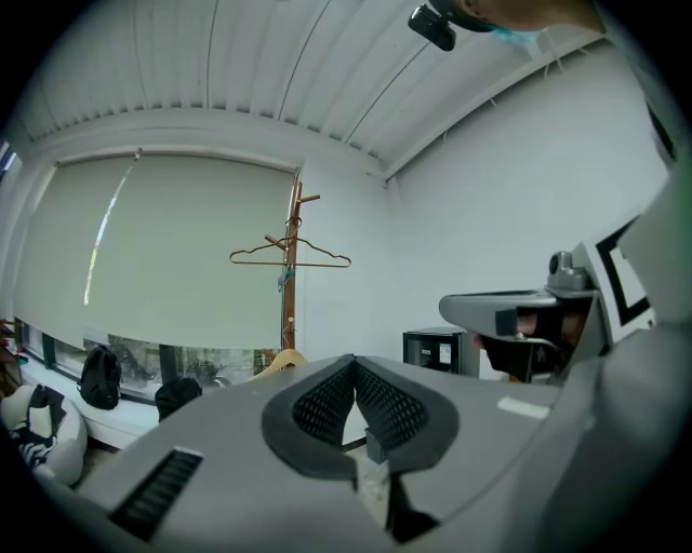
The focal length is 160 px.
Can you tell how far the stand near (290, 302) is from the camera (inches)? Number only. 21.1
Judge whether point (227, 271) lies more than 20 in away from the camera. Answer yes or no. Yes
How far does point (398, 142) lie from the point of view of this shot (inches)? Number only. 55.5
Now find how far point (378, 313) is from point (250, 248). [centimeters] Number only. 119.3
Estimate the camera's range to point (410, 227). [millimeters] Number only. 1545
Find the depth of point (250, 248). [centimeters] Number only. 115.7
